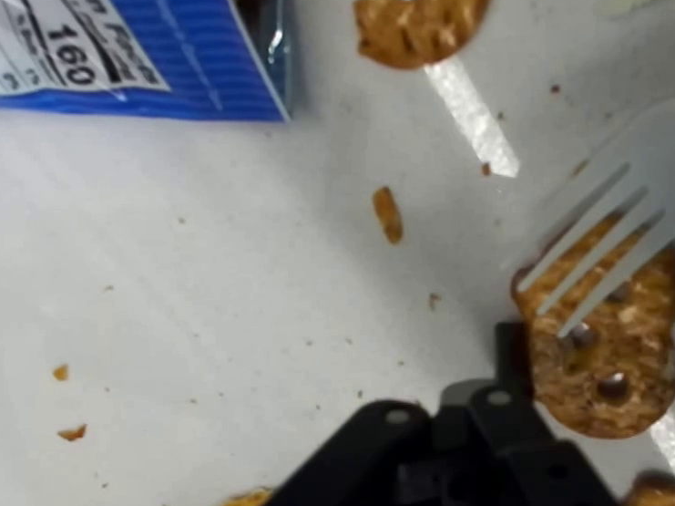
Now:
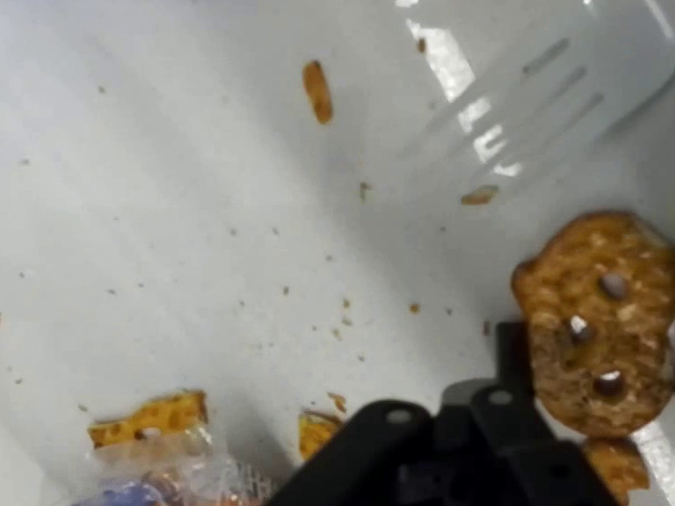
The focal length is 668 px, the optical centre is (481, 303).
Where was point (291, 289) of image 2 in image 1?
[365, 393]
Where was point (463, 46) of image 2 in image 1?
[526, 168]
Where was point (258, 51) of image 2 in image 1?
[330, 181]
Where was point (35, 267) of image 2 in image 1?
[120, 382]
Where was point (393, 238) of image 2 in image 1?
[463, 343]
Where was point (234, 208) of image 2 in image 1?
[309, 322]
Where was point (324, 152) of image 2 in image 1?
[395, 269]
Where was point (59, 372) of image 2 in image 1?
[143, 475]
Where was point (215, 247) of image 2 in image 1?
[291, 357]
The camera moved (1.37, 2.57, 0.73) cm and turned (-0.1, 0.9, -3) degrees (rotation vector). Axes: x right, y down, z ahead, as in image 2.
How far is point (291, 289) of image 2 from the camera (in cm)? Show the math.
In image 1: (365, 393)
Lens distortion: small
With the camera's turn undone = (365, 393) rotated by (0.1, -0.9, 3) degrees = (350, 386)
Shift in y = 386 − 289 = 97 px
Pixels from centre = 386 − 303 = 83 px
Depth = (focal length × move down − pixels from centre × move ahead) ÷ shift = (668 × 2.57 − 83 × 0.73) ÷ 97 = (1716.76 − 60.59) ÷ 97 = 1656.17 ÷ 97 = 17.1 cm
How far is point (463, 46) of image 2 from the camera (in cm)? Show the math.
In image 1: (526, 168)
Lens distortion: small
With the camera's turn undone = (526, 168) rotated by (0.1, -0.9, 3) degrees = (523, 169)
Shift in y = 169 − 46 = 123 px
Pixels from centre = 169 − 303 = -134 px
Depth = (focal length × move down − pixels from centre × move ahead) ÷ shift = (668 × 2.57 − (-134) × 0.73) ÷ 123 = (1716.76 − (-97.82)) ÷ 123 = 1814.58 ÷ 123 = 14.8 cm
